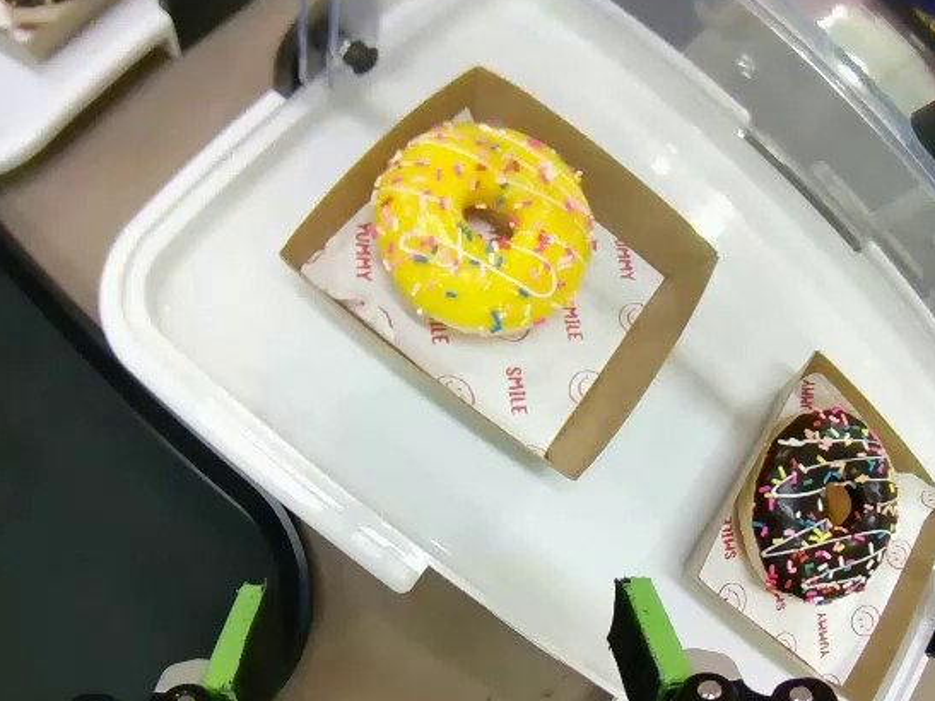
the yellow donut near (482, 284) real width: 9 centimetres
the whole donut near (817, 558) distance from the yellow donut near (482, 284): 19 centimetres
